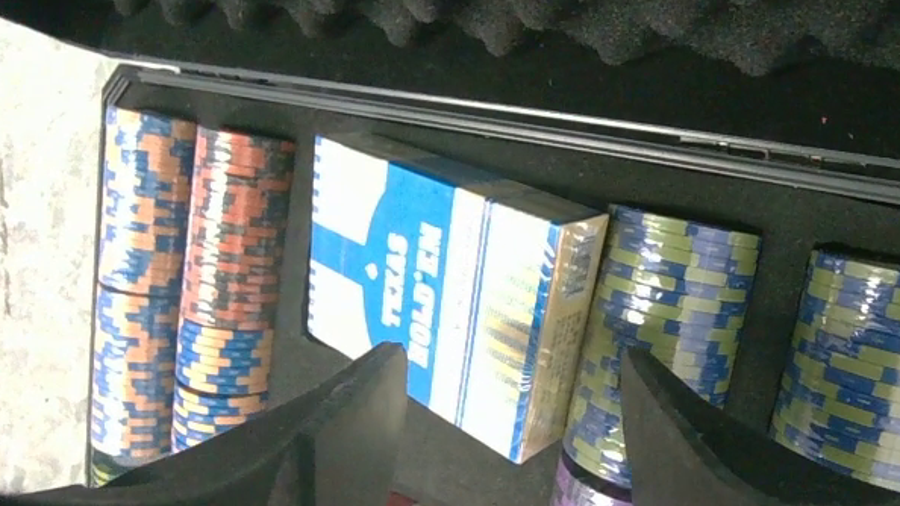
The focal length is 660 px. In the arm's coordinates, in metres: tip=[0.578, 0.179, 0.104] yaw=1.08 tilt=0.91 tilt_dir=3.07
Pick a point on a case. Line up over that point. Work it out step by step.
Case: pixel (823, 153)
Going straight down, the gripper lands at: (531, 351)
Offset right in the picture ~ 0.062 m
Offset up in the picture ~ 0.046 m
Picture right, in the arm's axes = (cos(yaw), sin(yaw)) = (cos(1.08), sin(1.08)) = (0.471, 0.882)
Picture up, in the arm's axes = (-sin(yaw), cos(yaw)) = (-0.882, 0.471)
Move = offset right * picture right + offset up * picture up = 0.062 * (0.471, 0.882) + 0.046 * (-0.882, 0.471) = (-0.011, 0.076) m
New position = tip + move = (0.578, 0.179) + (-0.011, 0.076) = (0.567, 0.255) m
Length of the move = sqrt((-0.011)**2 + 0.076**2) = 0.077 m
Lined up to begin with (within 0.02 m)? 0.077 >= 0.02, so no
